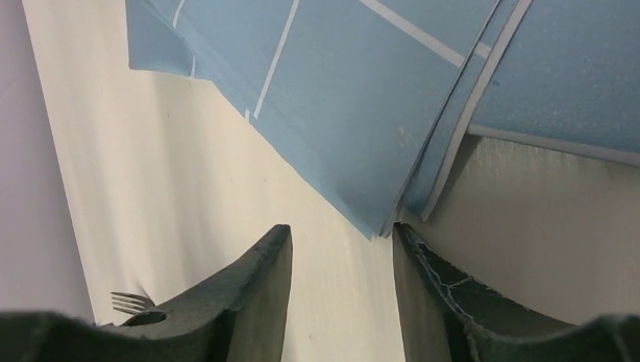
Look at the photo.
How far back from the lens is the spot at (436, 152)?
About 12.7 centimetres.
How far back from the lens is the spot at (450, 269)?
About 10.0 centimetres.
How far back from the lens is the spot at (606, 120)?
About 9.2 centimetres.
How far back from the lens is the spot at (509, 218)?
About 11.9 centimetres.
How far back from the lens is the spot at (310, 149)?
About 17.0 centimetres.
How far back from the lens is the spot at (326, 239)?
About 18.7 centimetres.
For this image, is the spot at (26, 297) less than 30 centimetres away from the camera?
No.
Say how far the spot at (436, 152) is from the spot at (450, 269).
About 3.9 centimetres.
